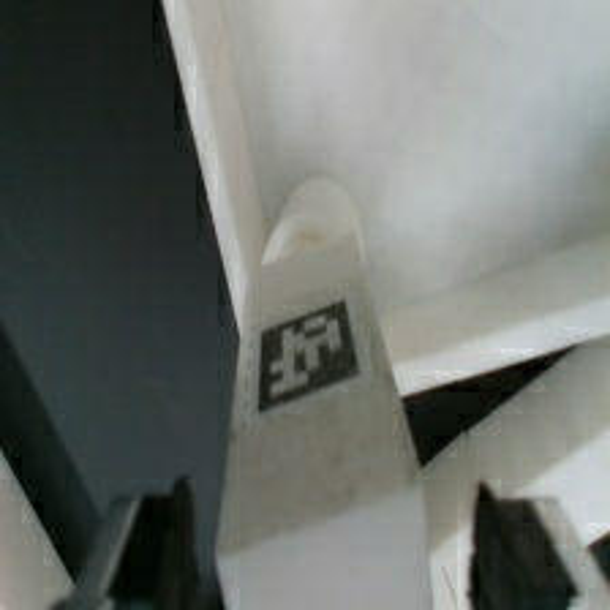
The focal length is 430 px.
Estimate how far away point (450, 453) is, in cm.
17.2
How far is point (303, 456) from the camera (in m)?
0.08
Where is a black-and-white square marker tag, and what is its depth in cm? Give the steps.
Pixel: (306, 355)
Endpoints: (262, 371), (349, 338)
Apparent size = sqrt((349 - 262)^2 + (371 - 338)^2) = 93 px
Real size: about 2.0 cm
Depth = focal length * real size / apparent size = 430 * 2.0 / 93 = 9.2 cm
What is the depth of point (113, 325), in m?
0.19
